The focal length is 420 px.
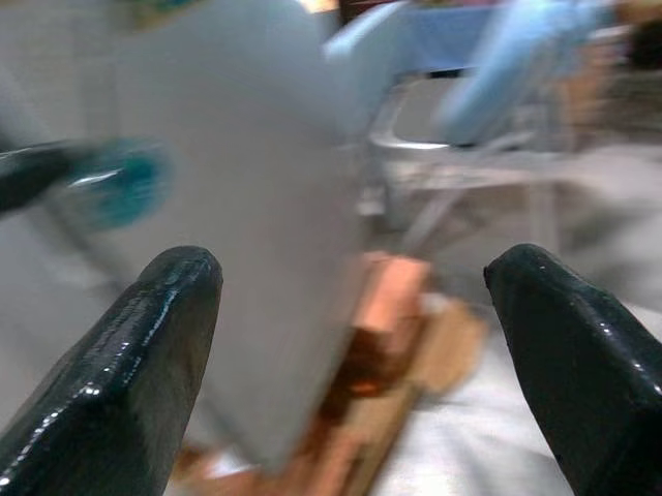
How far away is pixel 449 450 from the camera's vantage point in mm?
813

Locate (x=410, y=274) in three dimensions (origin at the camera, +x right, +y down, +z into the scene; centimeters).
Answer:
(17.2, 6.6, 90.5)

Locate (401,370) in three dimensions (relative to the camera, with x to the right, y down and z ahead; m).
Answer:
(0.155, 0.274, 0.905)

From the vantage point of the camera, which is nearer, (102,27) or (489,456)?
(102,27)

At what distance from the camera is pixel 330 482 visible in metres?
0.756

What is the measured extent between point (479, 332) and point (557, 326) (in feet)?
3.155

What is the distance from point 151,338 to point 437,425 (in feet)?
2.946

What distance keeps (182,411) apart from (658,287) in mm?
1212

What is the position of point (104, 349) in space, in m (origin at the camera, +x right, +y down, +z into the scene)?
(-0.033, 0.015, 0.060)

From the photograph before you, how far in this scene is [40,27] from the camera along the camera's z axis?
26.5 cm

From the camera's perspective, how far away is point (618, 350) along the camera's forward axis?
6.2 cm

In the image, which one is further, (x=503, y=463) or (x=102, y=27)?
(x=503, y=463)

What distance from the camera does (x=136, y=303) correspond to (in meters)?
0.069

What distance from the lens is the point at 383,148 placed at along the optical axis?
0.933 meters

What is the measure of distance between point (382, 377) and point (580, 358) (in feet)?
2.913

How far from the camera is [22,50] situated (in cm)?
25.8

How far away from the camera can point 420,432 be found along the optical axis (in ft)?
2.773

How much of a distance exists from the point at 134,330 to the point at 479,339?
992mm

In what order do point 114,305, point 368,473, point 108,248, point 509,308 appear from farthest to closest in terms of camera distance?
point 368,473 > point 108,248 > point 509,308 > point 114,305

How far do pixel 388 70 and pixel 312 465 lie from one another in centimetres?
87.2

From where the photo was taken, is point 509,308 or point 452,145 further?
point 452,145

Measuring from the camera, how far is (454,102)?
812 millimetres

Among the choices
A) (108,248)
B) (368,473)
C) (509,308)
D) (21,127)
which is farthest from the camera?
(368,473)
